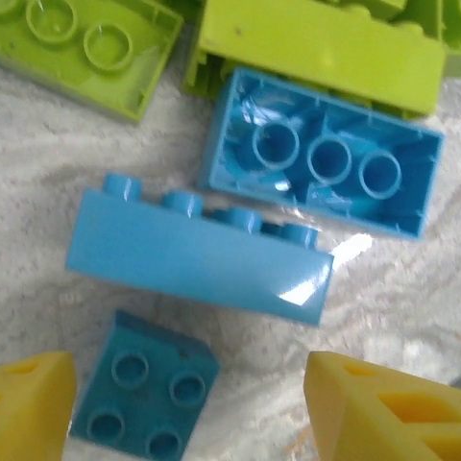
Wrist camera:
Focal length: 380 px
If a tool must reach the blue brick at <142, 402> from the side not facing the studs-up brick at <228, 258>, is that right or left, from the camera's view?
left
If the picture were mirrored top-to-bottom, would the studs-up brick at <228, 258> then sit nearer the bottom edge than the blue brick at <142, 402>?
yes
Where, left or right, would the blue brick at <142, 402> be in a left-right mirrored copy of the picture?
right
